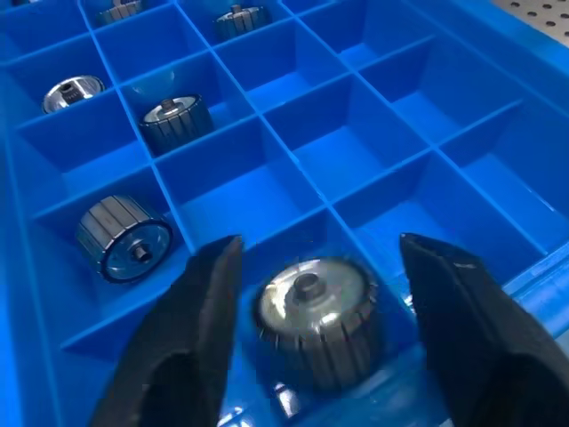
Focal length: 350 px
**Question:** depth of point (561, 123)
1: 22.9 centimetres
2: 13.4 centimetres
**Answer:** 2

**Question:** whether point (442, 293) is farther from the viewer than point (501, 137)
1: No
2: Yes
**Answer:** 1

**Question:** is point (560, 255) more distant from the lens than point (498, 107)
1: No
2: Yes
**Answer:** 1

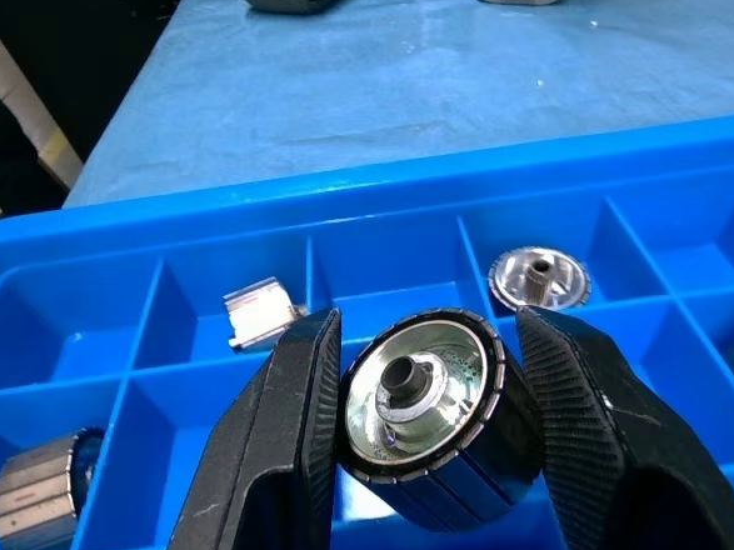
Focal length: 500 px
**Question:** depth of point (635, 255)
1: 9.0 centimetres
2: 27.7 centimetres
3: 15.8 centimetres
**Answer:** 3

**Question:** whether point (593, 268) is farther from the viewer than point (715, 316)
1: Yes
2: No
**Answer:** 1

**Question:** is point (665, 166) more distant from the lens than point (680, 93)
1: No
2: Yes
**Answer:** 1

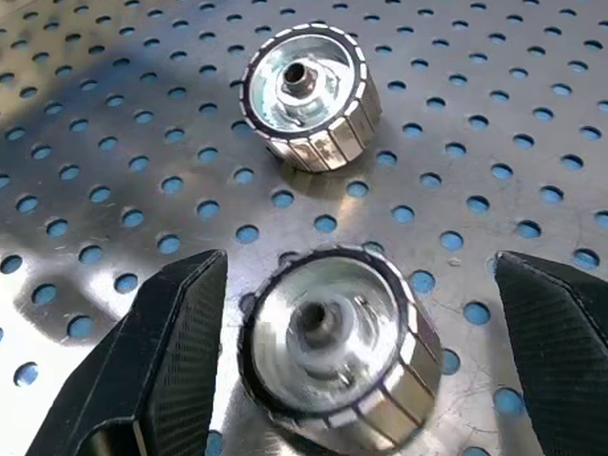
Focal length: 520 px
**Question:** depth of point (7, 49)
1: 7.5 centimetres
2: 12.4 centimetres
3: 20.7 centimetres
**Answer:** 3

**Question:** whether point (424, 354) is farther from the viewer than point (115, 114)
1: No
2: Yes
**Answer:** 1

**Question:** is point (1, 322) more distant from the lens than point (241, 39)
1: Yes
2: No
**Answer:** 2

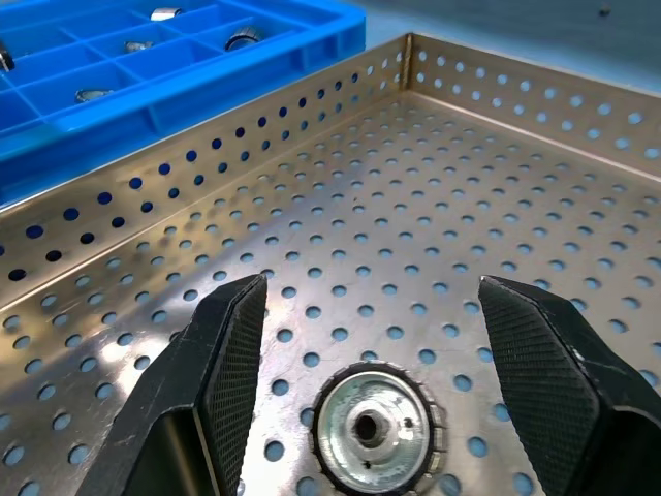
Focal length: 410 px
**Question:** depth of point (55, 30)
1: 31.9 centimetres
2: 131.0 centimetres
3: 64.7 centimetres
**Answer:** 1

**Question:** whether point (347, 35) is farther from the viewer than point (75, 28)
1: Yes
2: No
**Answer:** 2

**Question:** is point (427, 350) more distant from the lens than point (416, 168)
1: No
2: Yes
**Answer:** 1

